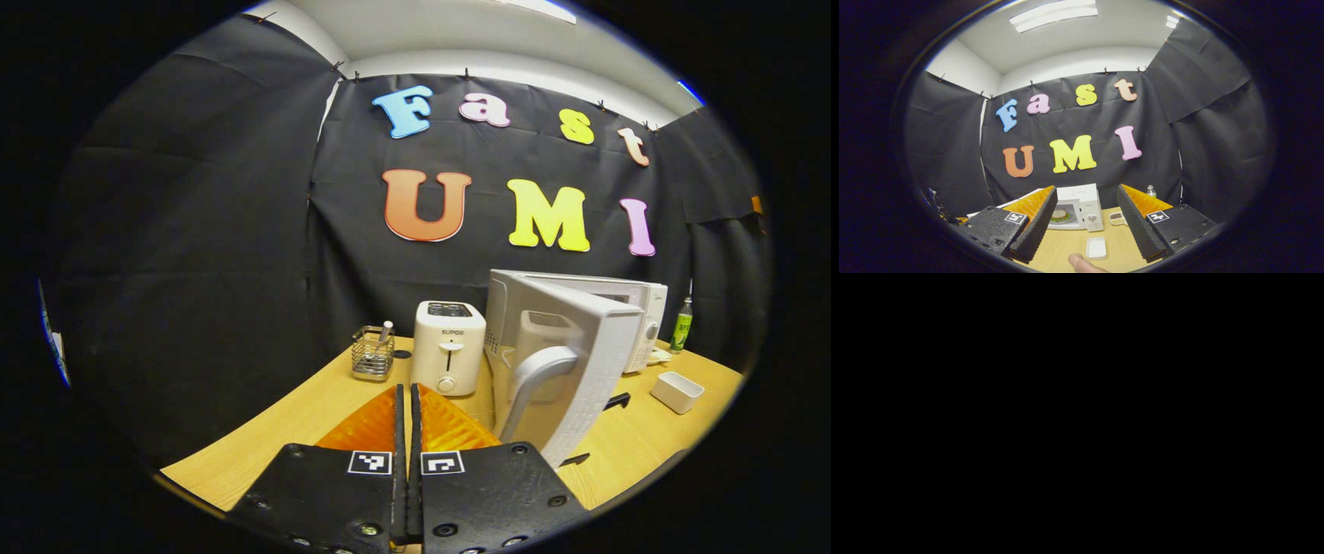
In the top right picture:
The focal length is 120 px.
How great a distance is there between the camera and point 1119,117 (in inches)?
39.68

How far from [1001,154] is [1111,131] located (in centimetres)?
97.9

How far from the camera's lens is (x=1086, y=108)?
105.3 centimetres

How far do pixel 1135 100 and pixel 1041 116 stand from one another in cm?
88.9

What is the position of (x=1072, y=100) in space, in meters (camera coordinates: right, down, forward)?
(-0.093, -0.401, 1.085)

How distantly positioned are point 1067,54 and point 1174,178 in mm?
2586

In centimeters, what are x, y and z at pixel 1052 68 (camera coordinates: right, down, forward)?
(-48.9, -132.1, 164.2)

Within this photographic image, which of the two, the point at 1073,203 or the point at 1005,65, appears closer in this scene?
the point at 1073,203

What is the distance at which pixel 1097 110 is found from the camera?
3.423 ft

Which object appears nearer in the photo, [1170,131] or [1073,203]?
[1073,203]

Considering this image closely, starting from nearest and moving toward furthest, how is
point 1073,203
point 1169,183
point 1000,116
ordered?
point 1073,203 < point 1169,183 < point 1000,116

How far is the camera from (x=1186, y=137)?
0.711 m

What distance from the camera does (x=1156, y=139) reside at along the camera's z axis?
0.917 metres

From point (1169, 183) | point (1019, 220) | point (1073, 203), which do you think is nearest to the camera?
point (1019, 220)

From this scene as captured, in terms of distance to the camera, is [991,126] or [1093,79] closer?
[991,126]

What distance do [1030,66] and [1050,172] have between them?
2153 mm

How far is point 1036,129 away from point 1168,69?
1.339 metres

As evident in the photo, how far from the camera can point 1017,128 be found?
3.247 ft

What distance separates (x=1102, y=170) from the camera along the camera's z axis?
3.002ft

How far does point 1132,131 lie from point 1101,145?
294 millimetres

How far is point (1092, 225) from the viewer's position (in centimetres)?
45.5

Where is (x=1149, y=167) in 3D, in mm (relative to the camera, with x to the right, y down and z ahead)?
(561, 274, 875)

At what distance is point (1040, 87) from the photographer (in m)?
1.121
